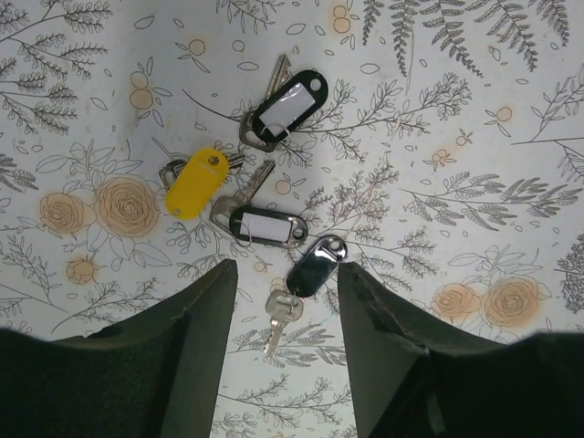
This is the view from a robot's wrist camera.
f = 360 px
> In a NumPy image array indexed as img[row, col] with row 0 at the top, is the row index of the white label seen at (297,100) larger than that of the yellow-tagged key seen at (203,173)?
No
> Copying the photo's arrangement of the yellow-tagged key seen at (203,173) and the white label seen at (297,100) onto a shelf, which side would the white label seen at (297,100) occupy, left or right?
Right
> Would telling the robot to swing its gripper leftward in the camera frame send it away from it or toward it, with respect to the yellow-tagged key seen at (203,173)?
Toward it
